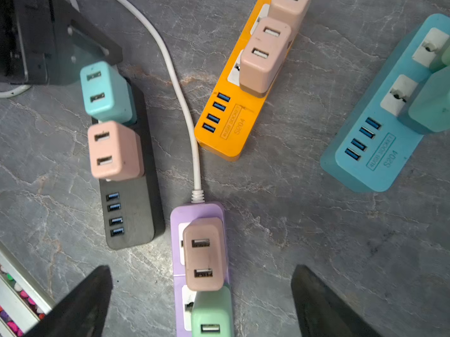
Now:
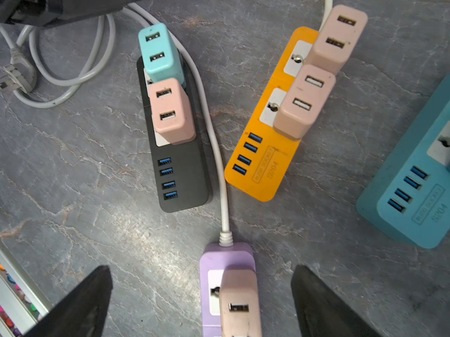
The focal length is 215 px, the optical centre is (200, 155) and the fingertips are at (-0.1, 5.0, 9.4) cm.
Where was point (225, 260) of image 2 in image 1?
[195, 212]
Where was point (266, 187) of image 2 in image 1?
[233, 143]
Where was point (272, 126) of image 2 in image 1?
[238, 85]
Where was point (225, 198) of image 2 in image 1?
[198, 160]
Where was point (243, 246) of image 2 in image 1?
[214, 203]
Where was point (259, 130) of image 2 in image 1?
[227, 89]
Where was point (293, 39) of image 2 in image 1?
[259, 3]
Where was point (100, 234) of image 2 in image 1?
[75, 201]
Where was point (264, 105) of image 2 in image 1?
[231, 66]
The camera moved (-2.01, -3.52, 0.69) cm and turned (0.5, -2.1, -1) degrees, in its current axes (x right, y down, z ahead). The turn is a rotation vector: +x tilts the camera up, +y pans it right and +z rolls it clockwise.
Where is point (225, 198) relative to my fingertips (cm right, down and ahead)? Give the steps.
Same point in image 1: (198, 160)
Lens distortion: small
Without the rotation = (198, 160) rotated by (-0.5, 2.1, 1) degrees = (206, 162)
Shift in y = 162 - 198 = -36 px
Pixels from centre = 162 - 155 = 7 px
Depth = (focal length * move down - pixels from centre * move ahead) / shift = (215 * (-3.52) - 7 * 0.69) / (-36) = (-756.8 - 4.83) / (-36) = -761.63 / (-36) = 21.2 cm
Right of the camera ≈ 2.5 cm
Down from the camera ≈ 3.9 cm
Offset = (right, down, depth) - fingertips = (2.5, 3.9, 21.2) - (-0.1, 5.0, 9.4) = (2.6, -1.1, 11.8) cm
Between the fingers? no
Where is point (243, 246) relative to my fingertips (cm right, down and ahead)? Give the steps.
Same point in image 1: (214, 203)
Lens distortion: small
Without the rotation = (214, 203) rotated by (-0.5, 2.1, 1) degrees = (221, 205)
Shift in y = 205 - 246 = -41 px
Pixels from centre = 205 - 155 = 50 px
Depth = (focal length * move down - pixels from centre * move ahead) / shift = (215 * (-3.52) - 50 * 0.69) / (-41) = (-756.8 - 34.5) / (-41) = -791.3 / (-41) = 19.3 cm
Right of the camera ≈ 3.9 cm
Down from the camera ≈ 7.6 cm
Offset = (right, down, depth) - fingertips = (3.9, 7.6, 19.3) - (-0.1, 5.0, 9.4) = (4.0, 2.6, 9.9) cm
Between the fingers? no
